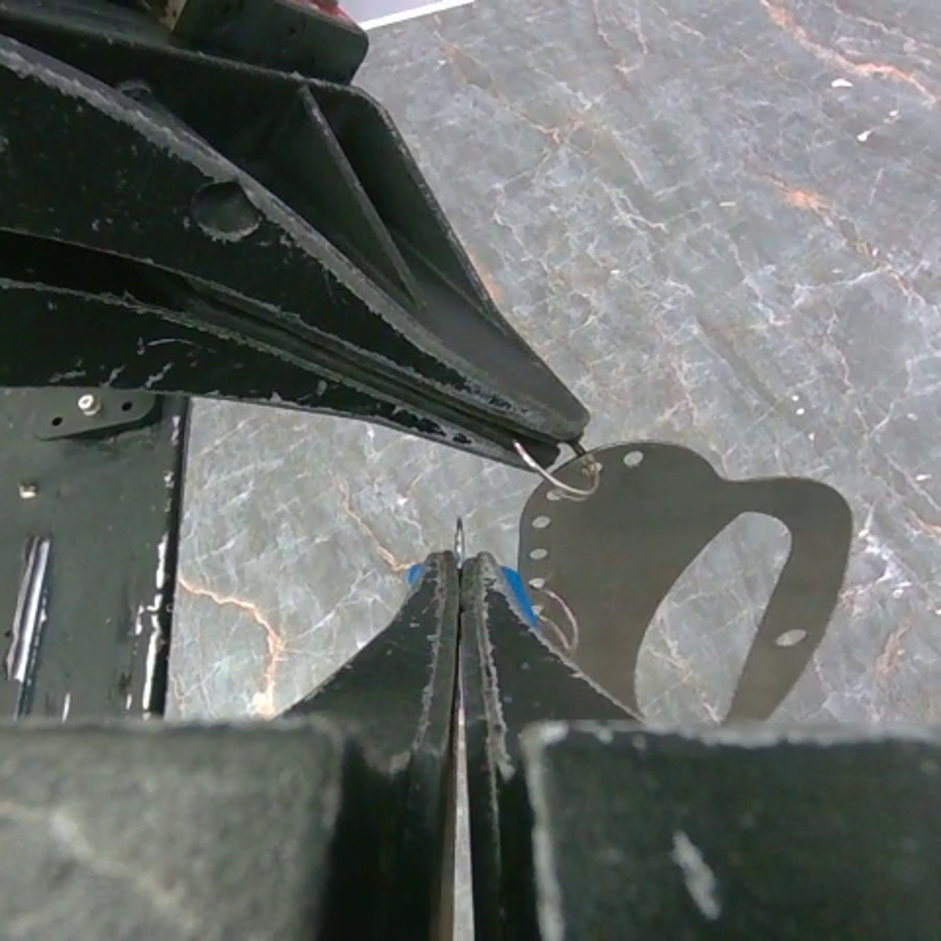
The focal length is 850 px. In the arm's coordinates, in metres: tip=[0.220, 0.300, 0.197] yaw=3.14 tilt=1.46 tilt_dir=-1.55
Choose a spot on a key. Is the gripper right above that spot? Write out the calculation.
Key: pixel (683, 514)
Where the gripper would land: (556, 797)
Offset right in the picture ≈ 0.059 m
Offset up in the picture ≈ 0.111 m
Picture right, in the arm's axes = (cos(yaw), sin(yaw)) = (cos(3.14), sin(3.14)) = (-1.000, 0.002)
Picture up, in the arm's axes = (-sin(yaw), cos(yaw)) = (-0.002, -1.000)
Move = offset right × picture right + offset up × picture up = 0.059 × (-1.000, 0.002) + 0.111 × (-0.002, -1.000) = (-0.059, -0.111) m
New position = tip + move = (0.220, 0.300) + (-0.059, -0.111) = (0.161, 0.189) m
Length of the move = √((-0.059)² + (-0.111)²) = 0.126 m
Lined up (within 0.02 m)? 0.126 ≥ 0.02, so no
